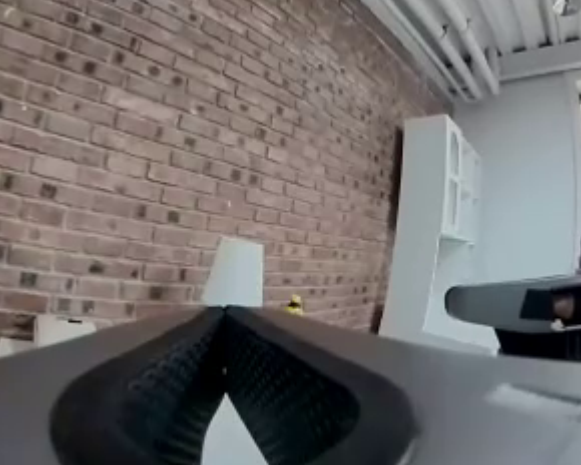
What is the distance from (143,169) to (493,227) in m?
2.762

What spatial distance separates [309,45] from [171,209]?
3.181ft

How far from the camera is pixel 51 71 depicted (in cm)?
53.5

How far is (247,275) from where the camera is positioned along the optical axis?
0.761 meters

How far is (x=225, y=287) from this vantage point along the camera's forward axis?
743mm

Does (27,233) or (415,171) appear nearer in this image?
(27,233)

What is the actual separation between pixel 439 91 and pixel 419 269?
1.789m

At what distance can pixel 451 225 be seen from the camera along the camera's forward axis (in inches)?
69.48

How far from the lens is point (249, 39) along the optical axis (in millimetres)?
966

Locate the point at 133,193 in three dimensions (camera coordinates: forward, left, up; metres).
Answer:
(0.763, 0.434, 0.097)

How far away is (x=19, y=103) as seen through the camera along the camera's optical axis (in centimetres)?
49.9

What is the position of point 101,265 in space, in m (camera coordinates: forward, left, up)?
(0.730, 0.503, -0.110)

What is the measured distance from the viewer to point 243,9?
92.8 cm

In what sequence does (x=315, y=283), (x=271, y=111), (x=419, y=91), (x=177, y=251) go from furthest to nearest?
(x=419, y=91) → (x=315, y=283) → (x=271, y=111) → (x=177, y=251)

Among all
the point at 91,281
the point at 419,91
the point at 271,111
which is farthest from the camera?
the point at 419,91

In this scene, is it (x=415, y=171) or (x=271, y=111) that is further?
(x=415, y=171)

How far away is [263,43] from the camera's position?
1.015 m

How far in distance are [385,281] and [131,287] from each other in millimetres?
1529

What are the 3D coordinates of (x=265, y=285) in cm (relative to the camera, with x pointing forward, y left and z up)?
(118.1, 9.2, -20.5)

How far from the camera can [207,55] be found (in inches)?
33.60

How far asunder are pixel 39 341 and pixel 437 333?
169.1cm

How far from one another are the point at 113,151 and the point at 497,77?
10.310 ft

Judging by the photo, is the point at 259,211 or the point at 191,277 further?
the point at 259,211
